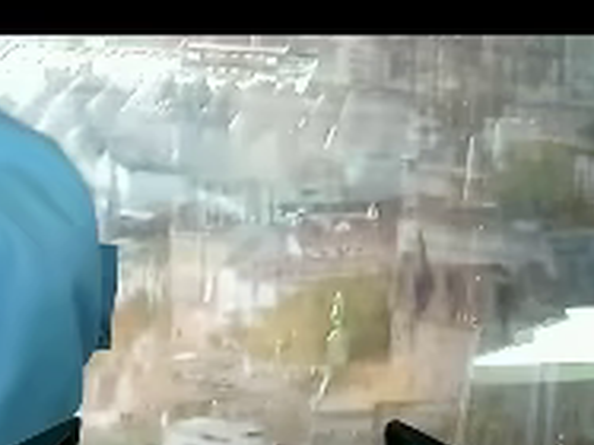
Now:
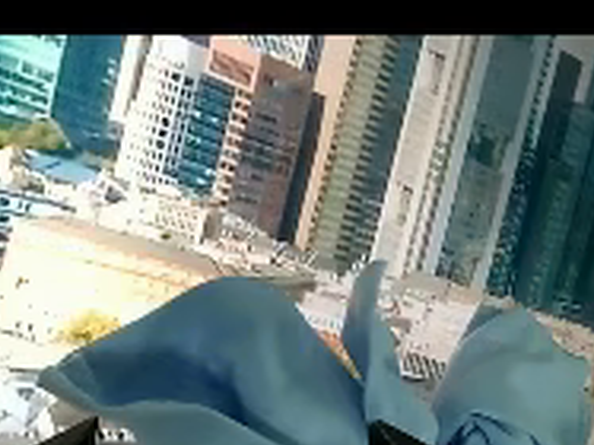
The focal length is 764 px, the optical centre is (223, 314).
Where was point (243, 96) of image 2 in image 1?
out of view
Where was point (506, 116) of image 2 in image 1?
out of view
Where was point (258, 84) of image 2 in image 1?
out of view
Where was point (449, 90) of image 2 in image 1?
out of view
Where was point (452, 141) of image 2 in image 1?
out of view
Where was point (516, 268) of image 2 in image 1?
out of view
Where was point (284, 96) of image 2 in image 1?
out of view
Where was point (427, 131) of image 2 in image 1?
out of view
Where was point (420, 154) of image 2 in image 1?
out of view
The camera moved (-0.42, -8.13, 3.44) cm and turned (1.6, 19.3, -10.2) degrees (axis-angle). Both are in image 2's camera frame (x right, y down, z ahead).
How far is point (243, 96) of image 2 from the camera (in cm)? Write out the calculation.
Match in image 1: out of view, so can't triangulate
Depth ≈ 39.9 cm
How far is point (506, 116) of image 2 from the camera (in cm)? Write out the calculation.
Match in image 1: out of view, so can't triangulate
Depth ≈ 50.1 cm
